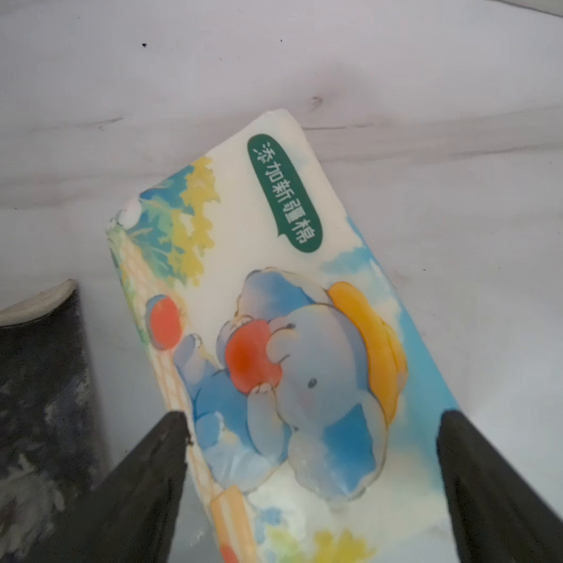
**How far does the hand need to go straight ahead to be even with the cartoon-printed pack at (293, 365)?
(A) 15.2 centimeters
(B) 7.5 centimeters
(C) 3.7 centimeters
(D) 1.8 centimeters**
D

